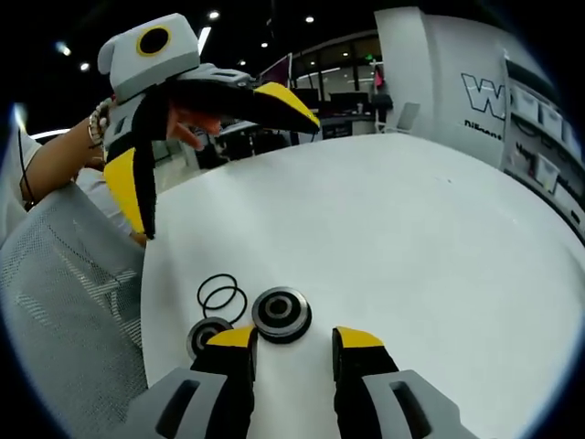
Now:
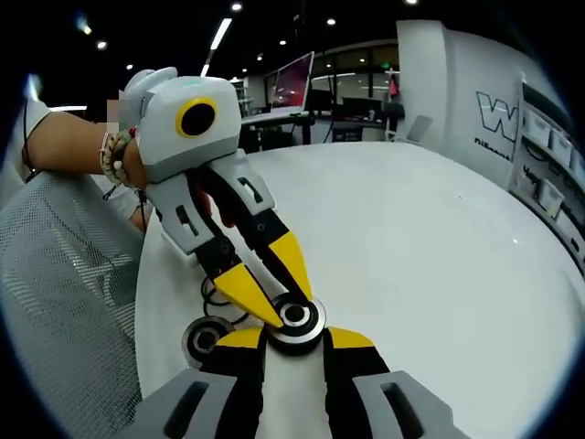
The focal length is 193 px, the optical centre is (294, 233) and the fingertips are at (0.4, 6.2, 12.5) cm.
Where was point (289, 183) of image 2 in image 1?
[280, 184]
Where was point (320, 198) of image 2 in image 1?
[309, 197]
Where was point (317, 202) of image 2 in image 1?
[306, 201]
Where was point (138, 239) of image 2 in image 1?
[139, 253]
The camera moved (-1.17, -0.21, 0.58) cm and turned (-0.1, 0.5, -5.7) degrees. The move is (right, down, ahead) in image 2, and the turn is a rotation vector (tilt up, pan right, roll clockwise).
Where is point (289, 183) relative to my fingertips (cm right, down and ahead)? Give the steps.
In image 1: (280, 184)
Lens distortion: small
Corrected for the turn = (280, 184) rotated by (0.1, -0.5, 5.7) degrees = (283, 182)
Parallax in x = 283 - 289 = -6 px, too small to triangulate
Depth ≈ 34.3 cm
Right of the camera ≈ -1.0 cm
Down from the camera ≈ -9.1 cm
From the fingertips = (right, down, depth) - fingertips = (-1.0, -9.1, 34.3) - (0.4, 6.2, 12.5) = (-1.4, -15.3, 21.8) cm
Would closing now pinch that exact spot? no
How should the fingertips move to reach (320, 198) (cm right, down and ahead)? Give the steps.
In image 1: (309, 197)
Lens distortion: small
Corrected for the turn = (309, 197) rotated by (0.1, -0.5, 5.7) degrees = (311, 198)
Parallax in x = 311 - 320 = -9 px, too small to triangulate
Depth ≈ 29.2 cm
Right of the camera = (x - centre x) × depth / focal length = (320 - 294) × 29.2 / 193 = 3.9 cm
Down from the camera = (y - centre y) × depth / focal length = (198 - 233) × 29.2 / 193 = -5.3 cm
From the fingertips = (right, down, depth) - fingertips = (3.9, -5.3, 29.2) - (0.4, 6.2, 12.5) = (3.5, -11.5, 16.7) cm
Would closing now pinch that exact spot? no
